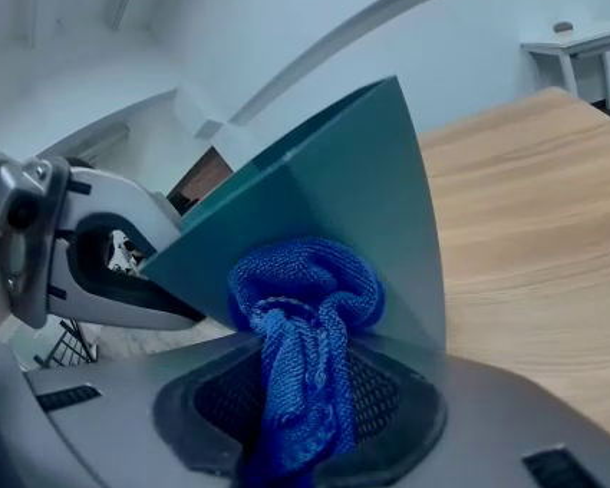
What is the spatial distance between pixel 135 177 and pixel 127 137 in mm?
1018

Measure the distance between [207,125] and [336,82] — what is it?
1557 mm

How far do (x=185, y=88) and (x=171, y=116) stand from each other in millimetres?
815

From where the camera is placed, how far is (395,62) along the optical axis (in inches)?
54.06

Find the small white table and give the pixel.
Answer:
(589, 43)

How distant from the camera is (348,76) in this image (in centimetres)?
159.7

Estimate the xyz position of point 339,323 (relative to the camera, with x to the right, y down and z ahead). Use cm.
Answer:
(1.4, 3.4, 9.0)

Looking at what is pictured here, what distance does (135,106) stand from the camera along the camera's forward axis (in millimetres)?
1612

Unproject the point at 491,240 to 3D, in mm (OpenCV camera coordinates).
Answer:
(290, 1, 279)

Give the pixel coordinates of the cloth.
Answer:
[303, 332]

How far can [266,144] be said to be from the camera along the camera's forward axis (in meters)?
2.439

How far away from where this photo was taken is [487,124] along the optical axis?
484 millimetres

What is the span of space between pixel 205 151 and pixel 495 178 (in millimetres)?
3290

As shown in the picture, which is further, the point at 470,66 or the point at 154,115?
the point at 154,115

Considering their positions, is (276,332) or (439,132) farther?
(439,132)

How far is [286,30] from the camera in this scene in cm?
137.4

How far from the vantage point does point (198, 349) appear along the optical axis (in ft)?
0.272

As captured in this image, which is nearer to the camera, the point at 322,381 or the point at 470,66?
the point at 322,381

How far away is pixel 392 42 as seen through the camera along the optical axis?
4.129 feet
